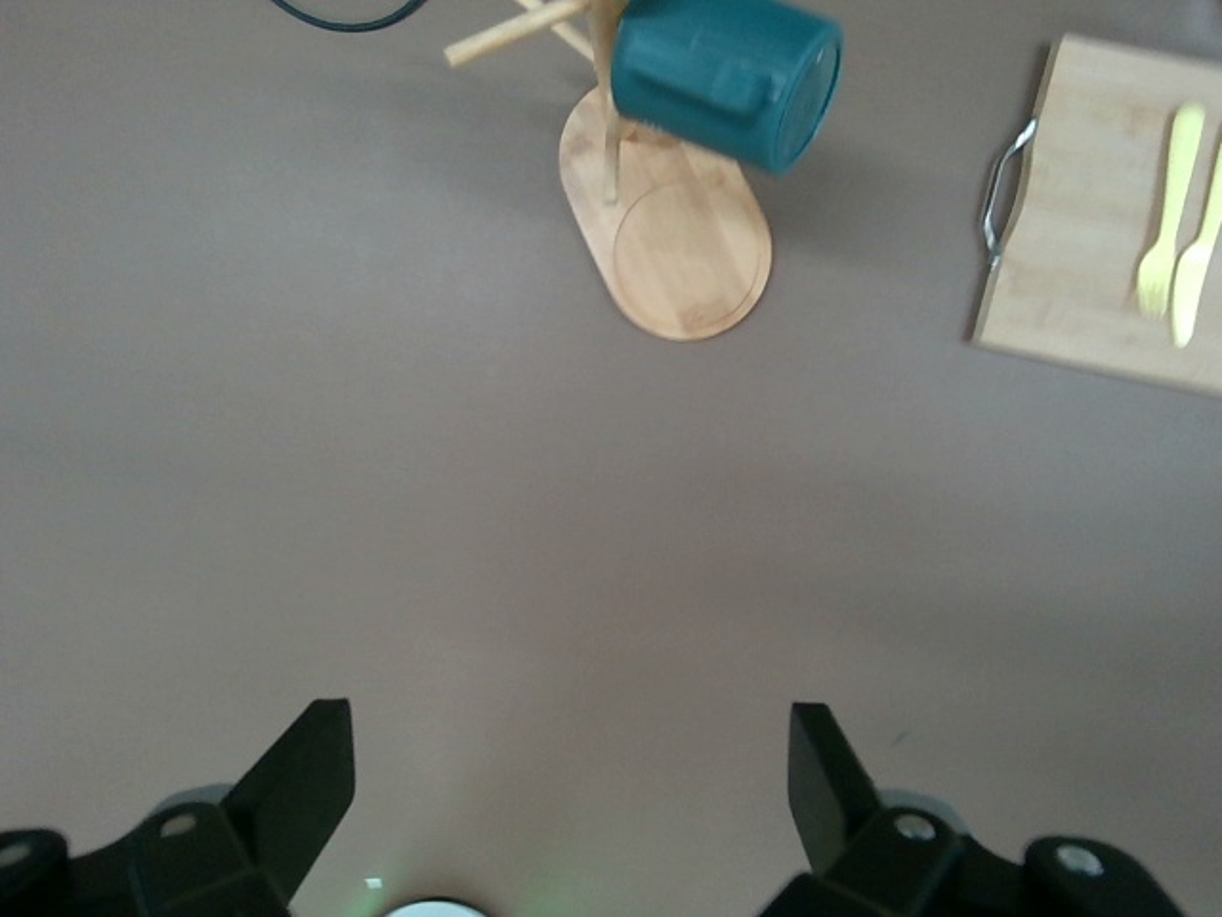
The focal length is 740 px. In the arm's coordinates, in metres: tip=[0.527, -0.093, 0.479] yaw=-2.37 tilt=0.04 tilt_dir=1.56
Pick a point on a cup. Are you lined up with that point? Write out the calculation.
Cup: pixel (726, 86)
Where the gripper would land: (621, 473)
Error right in the image ≈ 0.061 m
Error up in the image ≈ 0.218 m
Image right, in the arm's axes = (cos(yaw), sin(yaw)) = (cos(-2.37), sin(-2.37)) = (-0.717, -0.697)
Image up, in the arm's axes = (-sin(yaw), cos(yaw)) = (0.697, -0.717)
Move = error right * image right + error up * image up = 0.061 * (-0.717, -0.697) + 0.218 * (0.697, -0.717) = (0.108, -0.199) m
Target = tip + move = (0.527, -0.093) + (0.108, -0.199) = (0.635, -0.292) m
Length of the move = sqrt(0.108^2 + (-0.199)^2) = 0.226 m
Lined up (within 0.02 m)? 0.226 >= 0.02, so no
